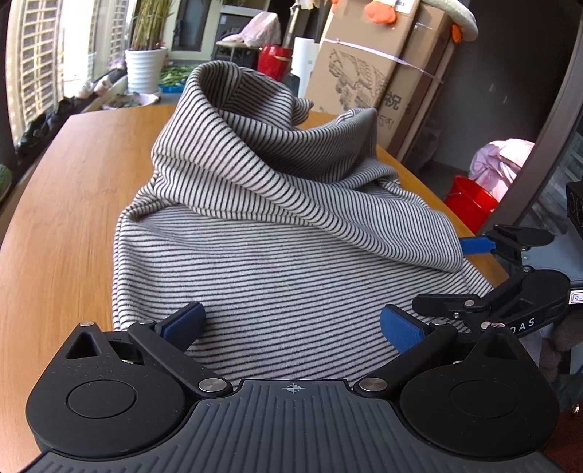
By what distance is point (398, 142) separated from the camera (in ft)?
2.432

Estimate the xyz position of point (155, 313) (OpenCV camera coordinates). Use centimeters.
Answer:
(-7.4, 3.9, 13.0)

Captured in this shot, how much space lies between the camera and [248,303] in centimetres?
15.1

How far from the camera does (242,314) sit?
14.6cm

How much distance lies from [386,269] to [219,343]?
0.134m

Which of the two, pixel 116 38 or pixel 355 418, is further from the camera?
pixel 116 38

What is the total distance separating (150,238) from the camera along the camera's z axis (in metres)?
0.159

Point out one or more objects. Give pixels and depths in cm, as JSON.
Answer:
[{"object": "large cardboard box", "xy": [383, 69], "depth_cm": 56.2}, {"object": "red bucket", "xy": [470, 200], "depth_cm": 94.7}, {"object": "wooden table", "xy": [69, 189], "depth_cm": 19.6}]

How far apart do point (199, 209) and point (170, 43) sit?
3.948 metres

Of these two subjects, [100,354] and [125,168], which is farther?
[125,168]

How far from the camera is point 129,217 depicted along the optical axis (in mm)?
172

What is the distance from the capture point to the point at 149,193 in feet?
0.609

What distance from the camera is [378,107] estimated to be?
64.0 cm

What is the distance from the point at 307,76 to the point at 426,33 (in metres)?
1.000

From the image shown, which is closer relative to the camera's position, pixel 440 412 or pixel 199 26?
pixel 440 412

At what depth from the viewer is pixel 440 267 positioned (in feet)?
0.721

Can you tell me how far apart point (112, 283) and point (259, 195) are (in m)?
0.117

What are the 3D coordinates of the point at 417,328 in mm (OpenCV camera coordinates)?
(51, 36, 99)
